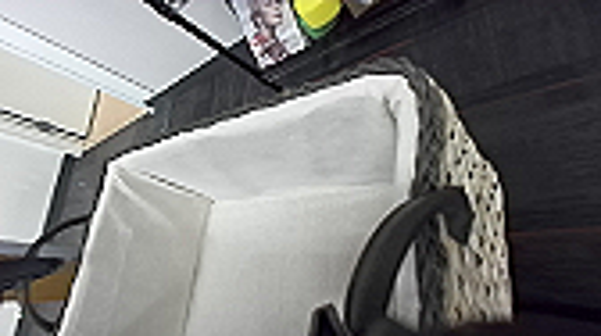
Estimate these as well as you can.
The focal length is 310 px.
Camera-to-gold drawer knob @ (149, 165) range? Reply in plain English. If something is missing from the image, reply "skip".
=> skip
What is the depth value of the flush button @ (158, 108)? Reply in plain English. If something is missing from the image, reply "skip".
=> skip
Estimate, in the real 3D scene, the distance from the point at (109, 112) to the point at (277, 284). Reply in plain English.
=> Around 115.2 in, point to point.
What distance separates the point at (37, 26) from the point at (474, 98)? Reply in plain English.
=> It's about 71.0 in.
